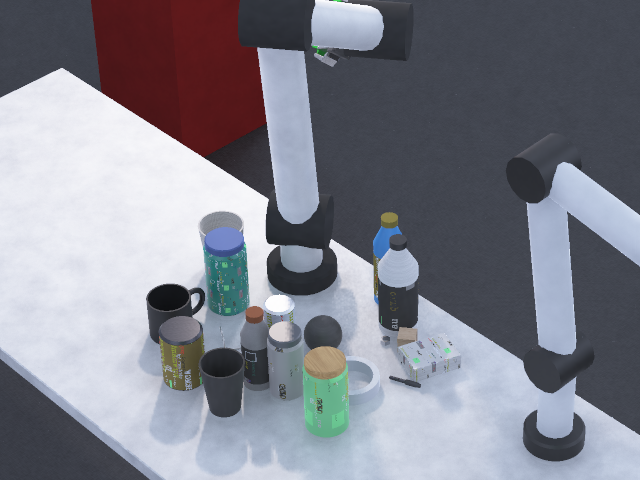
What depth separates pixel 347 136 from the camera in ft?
17.77

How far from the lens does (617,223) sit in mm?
2802

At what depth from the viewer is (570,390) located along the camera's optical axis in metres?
3.09

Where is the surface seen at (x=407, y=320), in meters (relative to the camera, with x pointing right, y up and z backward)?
(0.151, -0.139, -3.380)

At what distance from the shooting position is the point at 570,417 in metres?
3.13

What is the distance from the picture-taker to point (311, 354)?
124.17 inches

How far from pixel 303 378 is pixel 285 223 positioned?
36.9 cm

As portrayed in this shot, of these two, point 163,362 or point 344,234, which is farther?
point 344,234

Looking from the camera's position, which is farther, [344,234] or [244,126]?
[244,126]

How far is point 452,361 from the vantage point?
10.880 feet

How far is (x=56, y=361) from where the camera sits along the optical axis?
337.6 centimetres

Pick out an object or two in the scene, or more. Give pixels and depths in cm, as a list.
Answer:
- jar (226, 271): 338.9 cm

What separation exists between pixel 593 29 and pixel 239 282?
8.792 ft

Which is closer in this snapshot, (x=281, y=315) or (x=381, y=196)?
(x=281, y=315)

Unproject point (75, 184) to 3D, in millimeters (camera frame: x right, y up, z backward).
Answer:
(-474, 108, -3782)

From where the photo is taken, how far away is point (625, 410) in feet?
14.82

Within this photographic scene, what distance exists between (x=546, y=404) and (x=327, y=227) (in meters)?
0.56

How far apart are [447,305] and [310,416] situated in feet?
5.52
